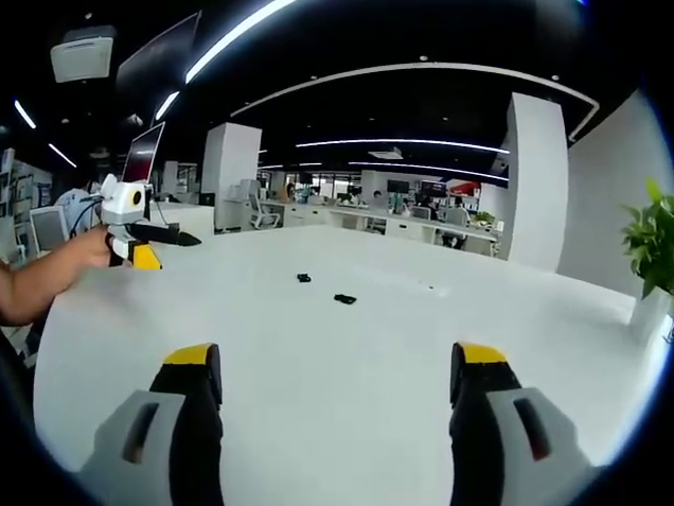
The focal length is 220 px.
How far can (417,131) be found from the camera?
3.93 meters

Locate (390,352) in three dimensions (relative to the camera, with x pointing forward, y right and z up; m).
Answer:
(0.224, 0.059, -0.110)

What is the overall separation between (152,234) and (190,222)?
6.170 feet

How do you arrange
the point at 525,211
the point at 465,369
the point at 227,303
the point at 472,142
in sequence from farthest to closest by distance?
the point at 472,142, the point at 525,211, the point at 227,303, the point at 465,369

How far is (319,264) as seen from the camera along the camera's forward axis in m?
0.52

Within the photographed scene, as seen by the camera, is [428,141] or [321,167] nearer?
[428,141]

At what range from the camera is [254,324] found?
253 millimetres

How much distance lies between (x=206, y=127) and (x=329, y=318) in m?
5.89

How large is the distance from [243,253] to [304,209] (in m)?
2.57

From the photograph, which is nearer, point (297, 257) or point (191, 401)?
point (191, 401)

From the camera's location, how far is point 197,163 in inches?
180.21

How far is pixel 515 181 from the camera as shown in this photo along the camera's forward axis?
183.7cm

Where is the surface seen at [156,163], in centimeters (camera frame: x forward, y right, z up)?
(383.5, -445.1, 219.1)

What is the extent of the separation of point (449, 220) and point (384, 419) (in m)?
4.34

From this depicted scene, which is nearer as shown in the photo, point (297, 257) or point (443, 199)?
point (297, 257)

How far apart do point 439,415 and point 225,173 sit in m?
5.14

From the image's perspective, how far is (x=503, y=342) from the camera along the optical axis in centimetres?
22.8

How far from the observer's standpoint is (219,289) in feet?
1.09

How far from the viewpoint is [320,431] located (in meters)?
0.12

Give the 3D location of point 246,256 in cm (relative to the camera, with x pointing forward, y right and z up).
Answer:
(53.0, -22.7, -0.8)

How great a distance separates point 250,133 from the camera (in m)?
4.44

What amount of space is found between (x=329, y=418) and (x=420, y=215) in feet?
14.05

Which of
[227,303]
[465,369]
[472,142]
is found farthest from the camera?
[472,142]
